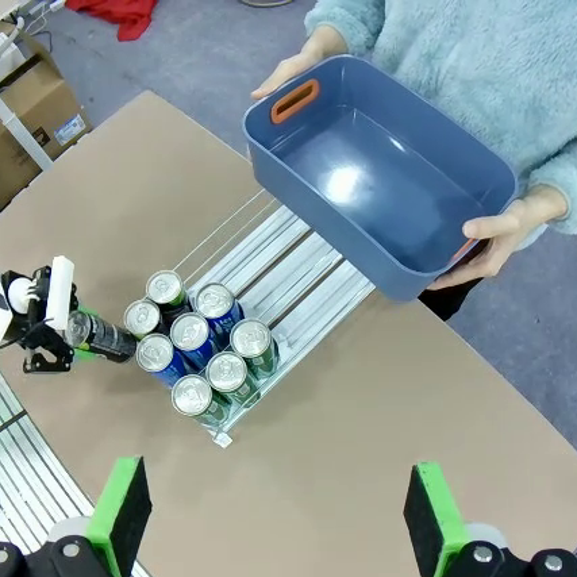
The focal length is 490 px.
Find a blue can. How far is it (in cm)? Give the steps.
Pixel: (157, 357)
Edge pixels: (145, 371), (174, 349)
Span in the image = √((174 − 145)² + (371 − 349)²) = 36 px
True span ≈ 4.8 cm
Depth = focal length × true span ÷ span in the image = 490 × 4.8 ÷ 36 = 65.3 cm
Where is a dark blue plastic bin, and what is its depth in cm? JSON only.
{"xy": [356, 154], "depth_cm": 59.9}
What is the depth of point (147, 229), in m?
0.842
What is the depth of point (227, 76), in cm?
204.6
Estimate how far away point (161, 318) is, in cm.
67.5
